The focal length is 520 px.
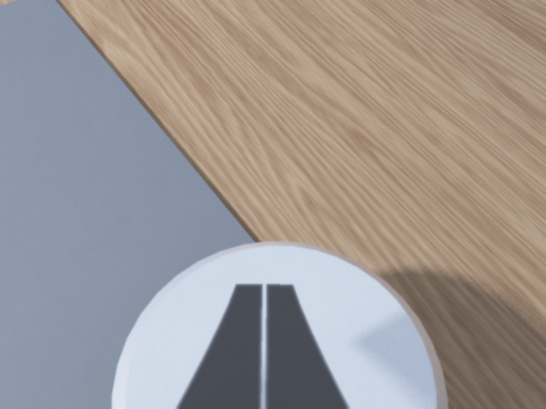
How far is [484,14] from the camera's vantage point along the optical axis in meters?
0.289

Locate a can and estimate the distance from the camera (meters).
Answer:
(334,307), 0.142 meters

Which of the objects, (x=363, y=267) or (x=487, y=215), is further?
(x=487, y=215)

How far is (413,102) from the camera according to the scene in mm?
245

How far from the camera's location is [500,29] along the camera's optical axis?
0.922 feet

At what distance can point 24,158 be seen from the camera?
0.214 metres

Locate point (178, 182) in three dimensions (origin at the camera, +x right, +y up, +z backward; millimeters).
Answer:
(-38, 9, -210)

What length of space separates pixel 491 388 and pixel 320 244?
75mm

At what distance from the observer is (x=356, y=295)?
0.144 meters

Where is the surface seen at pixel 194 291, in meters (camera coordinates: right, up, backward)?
(-0.022, -0.024, -0.143)

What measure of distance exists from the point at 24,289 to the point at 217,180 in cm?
8.2

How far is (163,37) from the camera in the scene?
26.8cm

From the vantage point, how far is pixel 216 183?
0.213 meters

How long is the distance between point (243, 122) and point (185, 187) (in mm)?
45

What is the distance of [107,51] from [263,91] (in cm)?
8.2

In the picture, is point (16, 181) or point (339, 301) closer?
point (339, 301)

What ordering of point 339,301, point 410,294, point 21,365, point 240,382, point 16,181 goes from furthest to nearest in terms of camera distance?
point 16,181, point 410,294, point 21,365, point 339,301, point 240,382

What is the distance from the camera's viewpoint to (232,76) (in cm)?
25.2
